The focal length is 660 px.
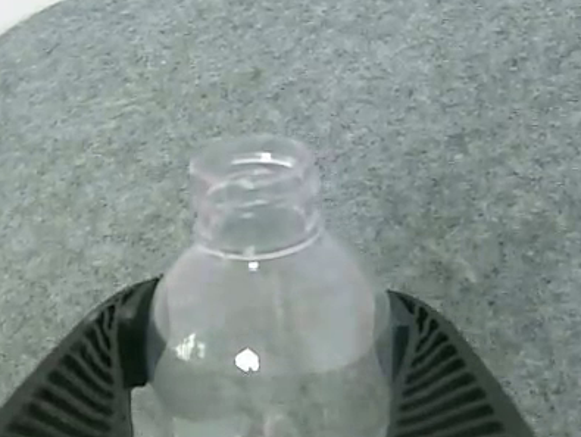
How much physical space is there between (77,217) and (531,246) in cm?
21.0

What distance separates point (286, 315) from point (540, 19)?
25.3 centimetres

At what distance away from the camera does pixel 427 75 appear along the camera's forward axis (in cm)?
30.9

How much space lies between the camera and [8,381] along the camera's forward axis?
0.941ft

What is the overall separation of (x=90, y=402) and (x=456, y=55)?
0.259 meters

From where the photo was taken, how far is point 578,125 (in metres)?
0.276

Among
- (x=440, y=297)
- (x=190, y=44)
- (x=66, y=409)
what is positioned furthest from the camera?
(x=190, y=44)

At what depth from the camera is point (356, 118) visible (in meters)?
0.307

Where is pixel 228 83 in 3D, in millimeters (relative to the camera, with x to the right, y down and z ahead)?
(-32, -70, 339)

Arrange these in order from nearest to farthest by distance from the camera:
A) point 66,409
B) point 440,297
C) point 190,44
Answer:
point 66,409, point 440,297, point 190,44

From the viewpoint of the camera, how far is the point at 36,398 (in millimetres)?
97

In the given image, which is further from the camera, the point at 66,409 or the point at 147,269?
the point at 147,269

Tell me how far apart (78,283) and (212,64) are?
132 millimetres

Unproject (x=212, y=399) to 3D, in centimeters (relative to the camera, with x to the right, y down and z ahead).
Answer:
(-1.3, 3.1, 11.5)

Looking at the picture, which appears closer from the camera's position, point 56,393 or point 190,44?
point 56,393

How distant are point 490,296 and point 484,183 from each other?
0.050m

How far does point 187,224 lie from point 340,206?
0.070m

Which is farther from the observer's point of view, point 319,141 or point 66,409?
point 319,141

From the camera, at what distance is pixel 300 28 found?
13.63 inches

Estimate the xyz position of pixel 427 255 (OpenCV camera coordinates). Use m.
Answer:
(0.054, 0.015, 0.264)

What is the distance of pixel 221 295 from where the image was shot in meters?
0.115

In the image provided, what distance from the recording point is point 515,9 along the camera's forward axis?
316 mm

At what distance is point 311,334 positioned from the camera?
0.374 feet
